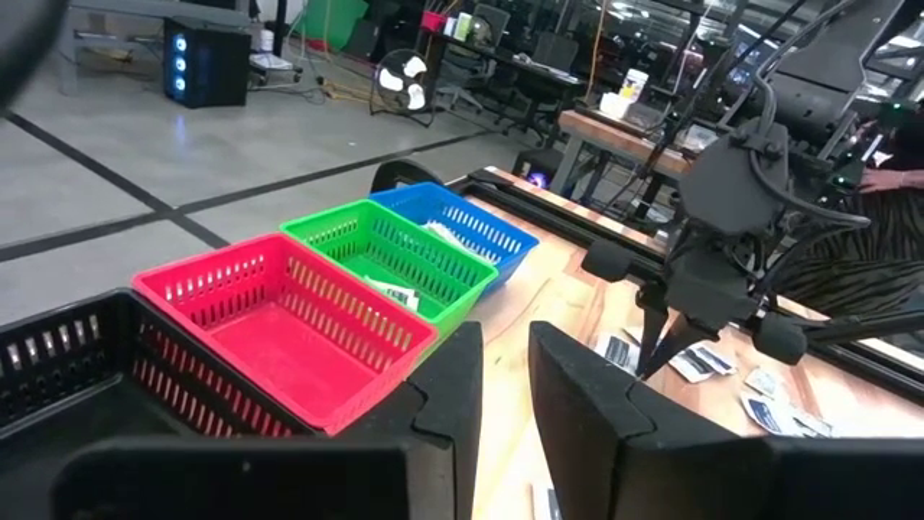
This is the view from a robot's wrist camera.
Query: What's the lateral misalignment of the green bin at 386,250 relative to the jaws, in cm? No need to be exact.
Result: Left: 9 cm
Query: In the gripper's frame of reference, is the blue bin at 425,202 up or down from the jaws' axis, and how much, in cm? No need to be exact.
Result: Down: 6 cm
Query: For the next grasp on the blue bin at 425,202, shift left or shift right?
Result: Left
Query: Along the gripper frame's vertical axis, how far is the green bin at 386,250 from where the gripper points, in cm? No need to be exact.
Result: Down: 9 cm
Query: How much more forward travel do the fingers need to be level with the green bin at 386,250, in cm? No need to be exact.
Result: Approximately 34 cm
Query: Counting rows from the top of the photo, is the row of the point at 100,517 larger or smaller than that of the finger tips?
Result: Larger
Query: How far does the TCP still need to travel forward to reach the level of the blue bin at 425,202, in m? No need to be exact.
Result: Approximately 0.44 m
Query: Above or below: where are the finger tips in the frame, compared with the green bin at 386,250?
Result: Below
